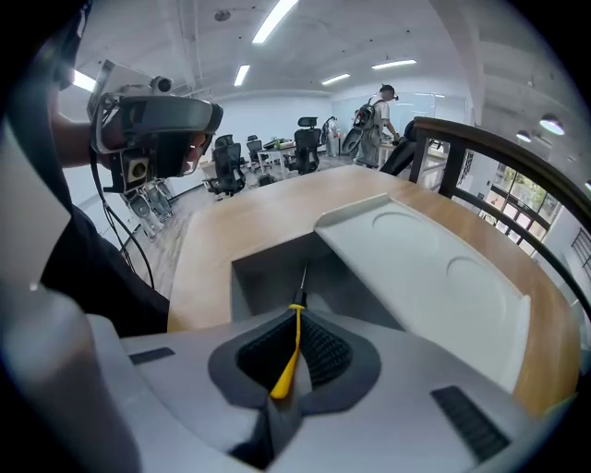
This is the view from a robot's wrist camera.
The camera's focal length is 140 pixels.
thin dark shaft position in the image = (301,280)
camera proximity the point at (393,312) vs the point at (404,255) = the point at (393,312)
